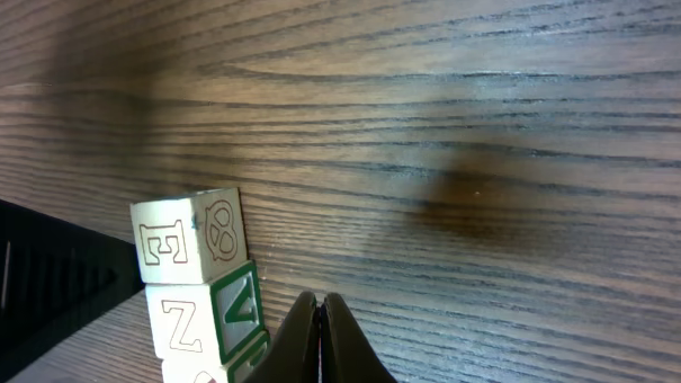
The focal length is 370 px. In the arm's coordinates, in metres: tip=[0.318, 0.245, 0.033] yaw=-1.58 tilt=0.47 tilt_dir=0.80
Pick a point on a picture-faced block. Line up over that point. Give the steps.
Picture-faced block: pixel (189, 234)
Spot straight below the gripper: (358, 261)
Error right in the picture ≈ -0.052 m
Error up in the picture ≈ 0.012 m
Picture right, in the arm's axes = (cos(yaw), sin(yaw)) = (cos(-1.58), sin(-1.58)) = (-0.009, -1.000)
Picture up, in the arm's axes = (-sin(yaw), cos(yaw)) = (1.000, -0.009)
Move = error right × picture right + error up × picture up = -0.052 × (-0.009, -1.000) + 0.012 × (1.000, -0.009) = (0.012, 0.052) m
Target = tip + move = (0.318, 0.245) + (0.012, 0.052) = (0.330, 0.297) m
Distance to move = √(0.012² + 0.052²) = 0.053 m
Already lined up (within 0.02 m)? 0.053 ≥ 0.02, so no
